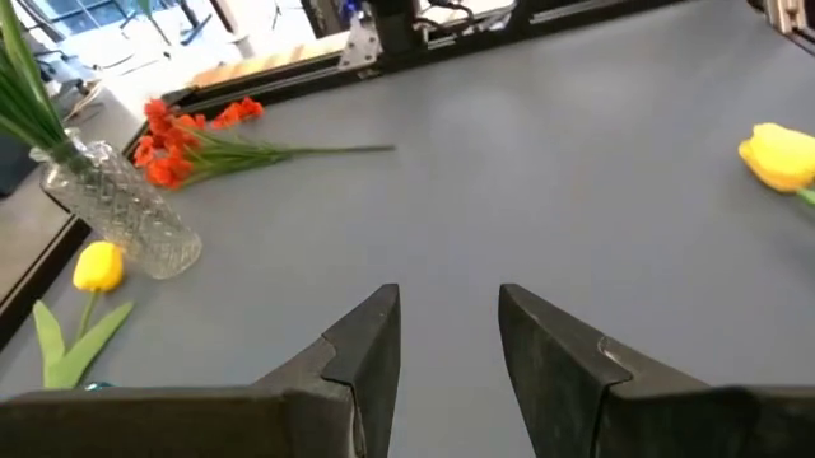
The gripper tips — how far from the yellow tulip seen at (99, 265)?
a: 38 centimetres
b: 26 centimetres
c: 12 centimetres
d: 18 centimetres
a
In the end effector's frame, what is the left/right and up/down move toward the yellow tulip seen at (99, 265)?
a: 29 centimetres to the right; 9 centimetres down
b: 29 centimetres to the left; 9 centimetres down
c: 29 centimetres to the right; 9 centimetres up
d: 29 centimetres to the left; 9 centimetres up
b
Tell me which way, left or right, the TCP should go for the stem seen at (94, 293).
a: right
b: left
b
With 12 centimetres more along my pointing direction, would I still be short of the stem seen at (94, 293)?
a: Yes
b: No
a
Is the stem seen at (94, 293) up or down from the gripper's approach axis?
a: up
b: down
b
